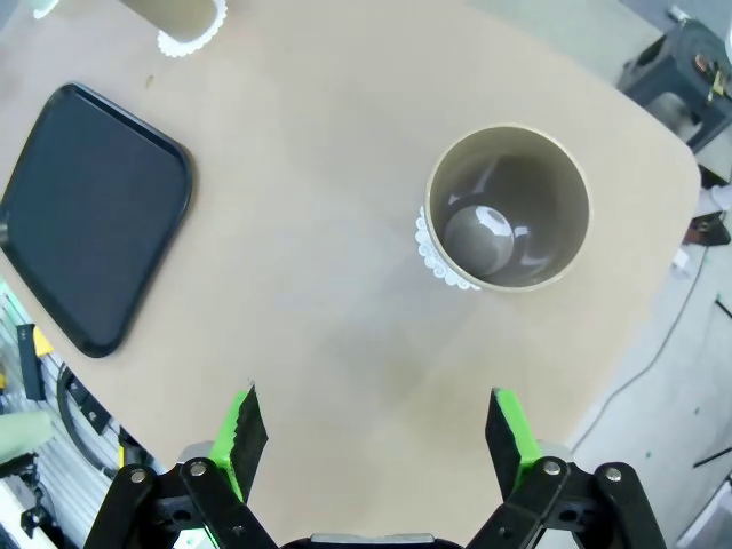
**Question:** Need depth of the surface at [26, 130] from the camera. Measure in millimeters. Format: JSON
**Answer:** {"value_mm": 448}

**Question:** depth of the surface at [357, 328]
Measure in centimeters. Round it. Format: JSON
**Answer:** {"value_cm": 37}

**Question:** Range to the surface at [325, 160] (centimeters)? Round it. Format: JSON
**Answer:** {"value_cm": 37}

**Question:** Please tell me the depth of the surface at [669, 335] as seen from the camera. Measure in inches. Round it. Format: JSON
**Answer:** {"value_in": 45}

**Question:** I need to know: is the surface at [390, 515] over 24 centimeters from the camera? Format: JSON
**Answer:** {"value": true}

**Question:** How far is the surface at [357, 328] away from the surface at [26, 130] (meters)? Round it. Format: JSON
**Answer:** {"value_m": 0.59}

